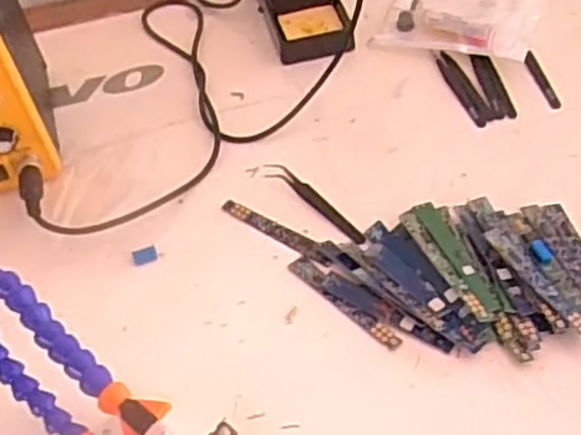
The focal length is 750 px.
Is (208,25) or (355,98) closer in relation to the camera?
(355,98)

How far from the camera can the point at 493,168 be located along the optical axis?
58.1 centimetres

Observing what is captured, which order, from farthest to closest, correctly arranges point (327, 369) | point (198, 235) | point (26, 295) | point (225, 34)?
1. point (225, 34)
2. point (198, 235)
3. point (327, 369)
4. point (26, 295)

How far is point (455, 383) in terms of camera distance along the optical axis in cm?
46.8

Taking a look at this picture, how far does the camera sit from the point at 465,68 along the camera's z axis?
653mm

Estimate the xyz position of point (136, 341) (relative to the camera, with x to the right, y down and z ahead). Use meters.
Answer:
(-0.102, 0.082, 0.511)

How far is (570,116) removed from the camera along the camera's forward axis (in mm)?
613

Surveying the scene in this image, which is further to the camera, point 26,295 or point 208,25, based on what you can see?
point 208,25

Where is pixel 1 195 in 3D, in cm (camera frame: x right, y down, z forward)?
(-21.8, -1.7, 59.3)

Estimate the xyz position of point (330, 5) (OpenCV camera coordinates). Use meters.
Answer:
(0.038, -0.203, 0.721)

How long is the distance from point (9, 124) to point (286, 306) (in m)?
0.24

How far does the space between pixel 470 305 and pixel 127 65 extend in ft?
1.31

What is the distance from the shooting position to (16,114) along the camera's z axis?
56.7 cm

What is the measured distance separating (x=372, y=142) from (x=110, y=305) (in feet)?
0.80

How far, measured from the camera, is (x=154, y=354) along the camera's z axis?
503 millimetres

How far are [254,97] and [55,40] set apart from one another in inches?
8.82

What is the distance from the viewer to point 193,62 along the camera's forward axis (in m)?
0.69

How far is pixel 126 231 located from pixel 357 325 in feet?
0.63

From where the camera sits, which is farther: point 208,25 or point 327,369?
point 208,25

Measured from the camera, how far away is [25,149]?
58.8 cm

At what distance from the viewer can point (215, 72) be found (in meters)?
0.68

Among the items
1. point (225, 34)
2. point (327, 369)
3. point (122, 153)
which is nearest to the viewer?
point (327, 369)

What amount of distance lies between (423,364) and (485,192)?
156 millimetres
